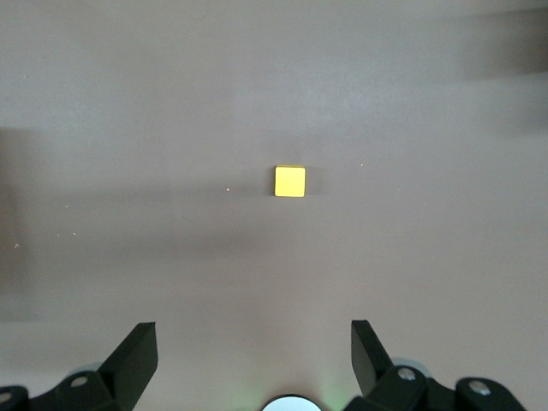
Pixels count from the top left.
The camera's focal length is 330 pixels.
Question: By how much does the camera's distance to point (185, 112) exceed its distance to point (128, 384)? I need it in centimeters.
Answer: ~47 cm

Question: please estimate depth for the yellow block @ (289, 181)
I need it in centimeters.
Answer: ~56 cm

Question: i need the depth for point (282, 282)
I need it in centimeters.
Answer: ~66 cm

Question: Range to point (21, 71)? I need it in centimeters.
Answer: ~58 cm

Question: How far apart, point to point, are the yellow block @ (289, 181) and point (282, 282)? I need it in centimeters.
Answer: ~22 cm

